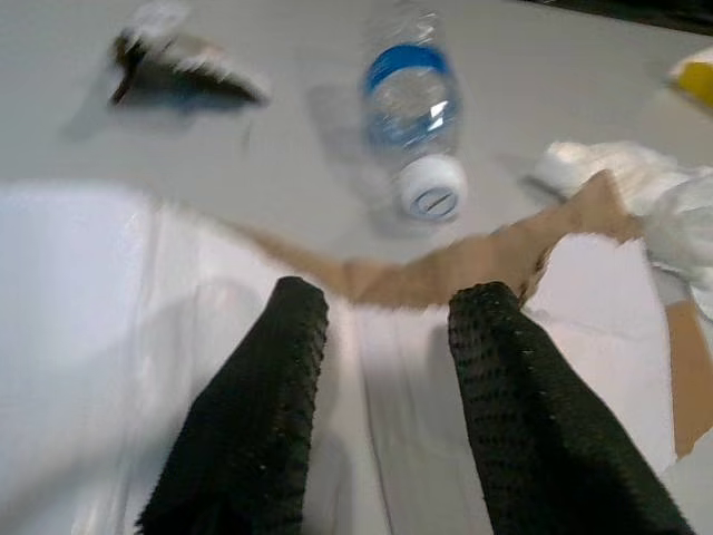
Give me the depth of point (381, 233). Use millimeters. About 207 millimeters
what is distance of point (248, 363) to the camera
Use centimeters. About 7 centimeters
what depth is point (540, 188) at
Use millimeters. About 268 millimeters
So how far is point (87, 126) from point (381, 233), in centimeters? About 16 centimeters
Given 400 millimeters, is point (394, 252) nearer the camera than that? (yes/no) Yes
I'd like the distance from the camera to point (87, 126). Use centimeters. About 23 centimeters
